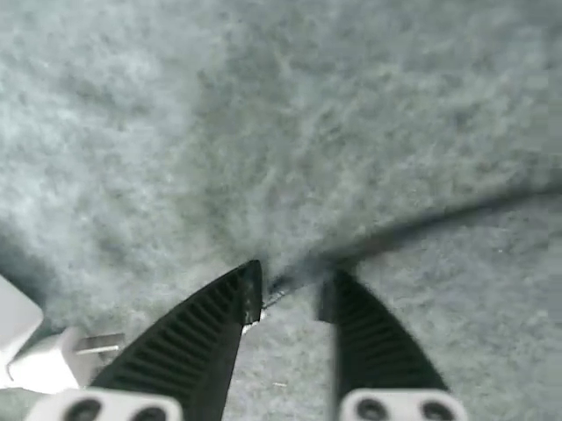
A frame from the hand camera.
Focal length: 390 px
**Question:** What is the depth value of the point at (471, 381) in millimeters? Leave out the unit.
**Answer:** 136

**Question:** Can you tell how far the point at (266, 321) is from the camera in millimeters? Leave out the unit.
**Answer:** 129

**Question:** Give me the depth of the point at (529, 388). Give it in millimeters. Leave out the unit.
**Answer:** 137

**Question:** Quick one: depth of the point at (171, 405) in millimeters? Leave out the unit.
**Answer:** 74

